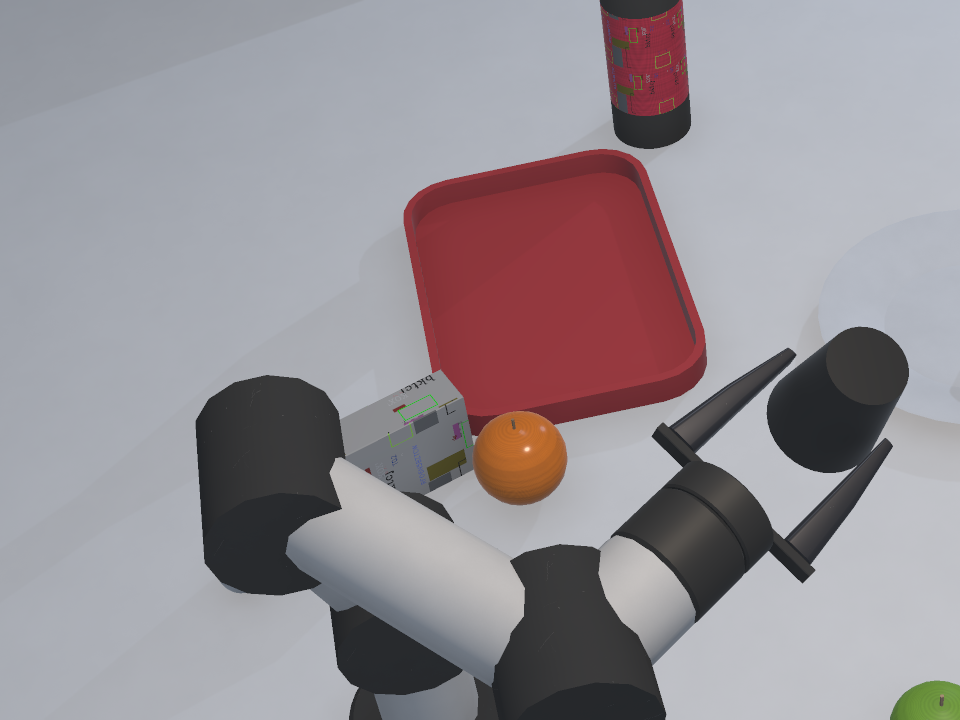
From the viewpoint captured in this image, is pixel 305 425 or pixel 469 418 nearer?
pixel 305 425

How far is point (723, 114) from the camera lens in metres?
1.724

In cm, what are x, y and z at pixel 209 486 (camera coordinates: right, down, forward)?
(-15.8, 7.4, 102.4)

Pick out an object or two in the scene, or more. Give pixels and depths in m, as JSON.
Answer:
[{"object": "cup", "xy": [838, 400], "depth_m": 1.049}]

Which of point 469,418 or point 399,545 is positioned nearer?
point 399,545

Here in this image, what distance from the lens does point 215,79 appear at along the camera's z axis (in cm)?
189.2

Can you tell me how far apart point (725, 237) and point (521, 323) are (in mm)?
208

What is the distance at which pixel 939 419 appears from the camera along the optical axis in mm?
1380

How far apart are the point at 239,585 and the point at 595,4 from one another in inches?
40.52

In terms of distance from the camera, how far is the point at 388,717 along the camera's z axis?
1204 mm

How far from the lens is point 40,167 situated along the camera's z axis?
1823mm

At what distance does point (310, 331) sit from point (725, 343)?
1.223 feet

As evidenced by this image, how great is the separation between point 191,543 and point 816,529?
1.910ft

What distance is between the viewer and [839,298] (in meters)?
1.497

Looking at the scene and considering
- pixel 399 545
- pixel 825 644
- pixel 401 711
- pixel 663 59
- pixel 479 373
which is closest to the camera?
pixel 399 545

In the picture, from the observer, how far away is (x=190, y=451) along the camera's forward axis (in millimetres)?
1500

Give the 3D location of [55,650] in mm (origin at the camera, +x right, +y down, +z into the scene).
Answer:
(-330, 226, 1368)

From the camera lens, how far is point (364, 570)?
1001 millimetres
